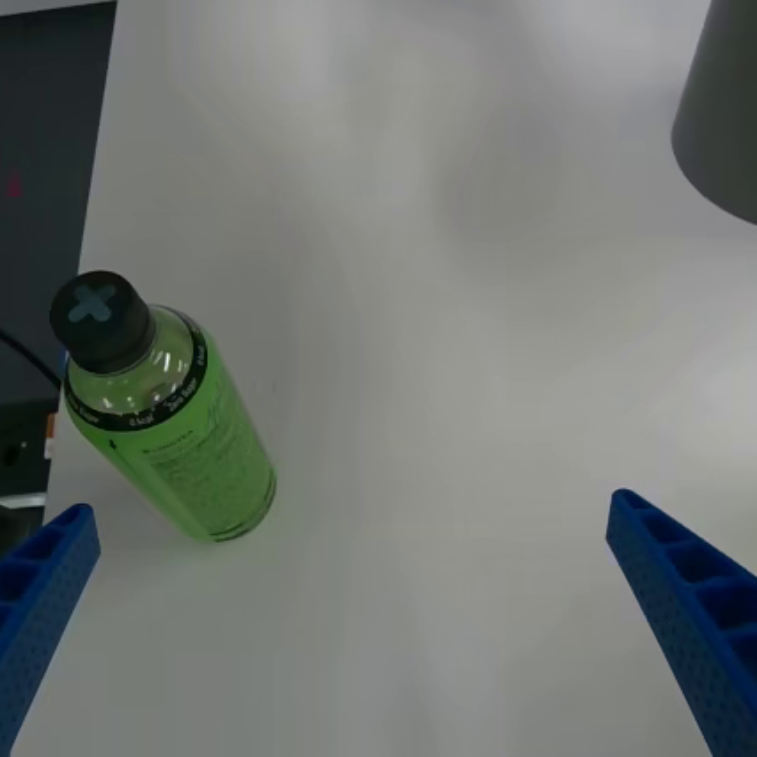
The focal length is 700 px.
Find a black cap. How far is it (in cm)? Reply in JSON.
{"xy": [98, 319], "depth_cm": 23.2}
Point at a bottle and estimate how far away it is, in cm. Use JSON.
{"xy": [160, 399], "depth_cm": 25.9}
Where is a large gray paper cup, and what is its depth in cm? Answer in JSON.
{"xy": [731, 126], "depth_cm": 45.0}
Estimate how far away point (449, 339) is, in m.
0.456
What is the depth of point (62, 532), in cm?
13.1
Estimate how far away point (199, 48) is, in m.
0.620
